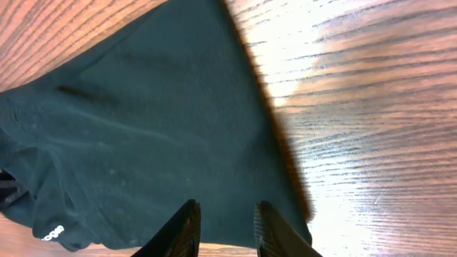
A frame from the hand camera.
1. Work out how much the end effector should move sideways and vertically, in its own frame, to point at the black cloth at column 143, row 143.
Move the gripper 7.6 cm left and 2.8 cm down.
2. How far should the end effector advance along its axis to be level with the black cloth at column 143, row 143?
It's 11.1 cm.
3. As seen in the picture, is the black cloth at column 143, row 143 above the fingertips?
Yes.
